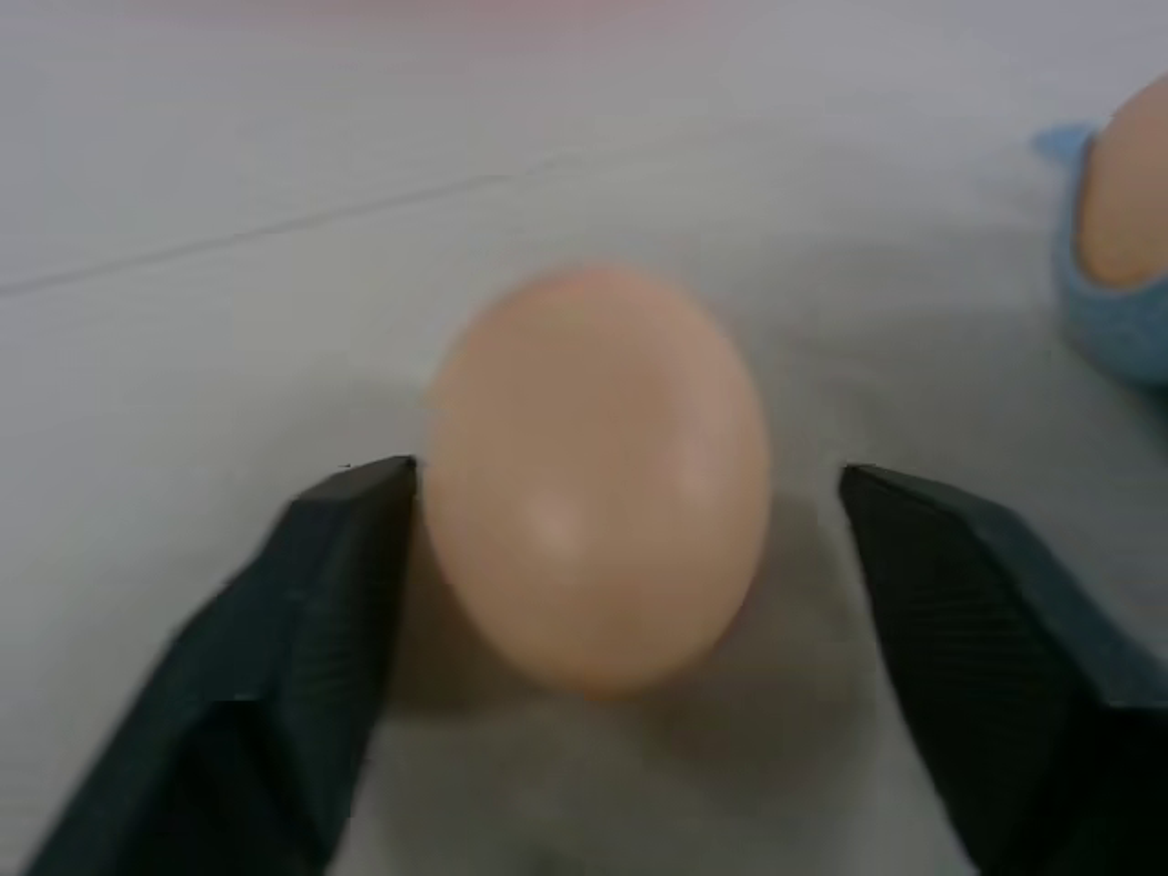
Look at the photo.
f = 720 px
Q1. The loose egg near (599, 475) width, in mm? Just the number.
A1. 39

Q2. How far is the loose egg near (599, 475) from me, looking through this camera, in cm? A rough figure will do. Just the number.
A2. 7

